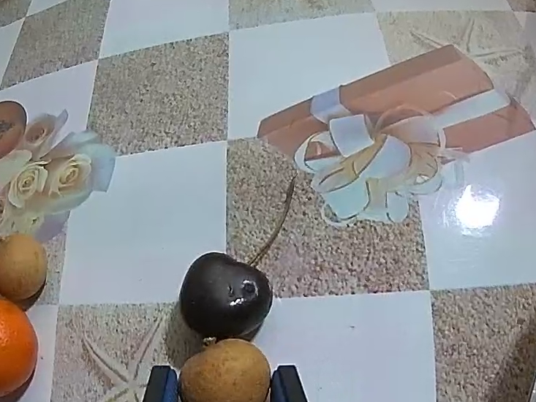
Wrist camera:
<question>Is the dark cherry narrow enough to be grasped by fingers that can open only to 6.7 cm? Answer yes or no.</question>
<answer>yes</answer>
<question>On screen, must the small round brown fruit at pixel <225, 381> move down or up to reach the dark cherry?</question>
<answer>up</answer>
